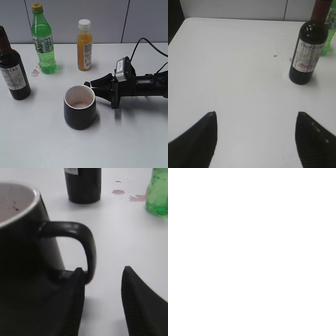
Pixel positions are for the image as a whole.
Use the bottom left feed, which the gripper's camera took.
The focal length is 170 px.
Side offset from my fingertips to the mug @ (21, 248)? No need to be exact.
Left 4 cm
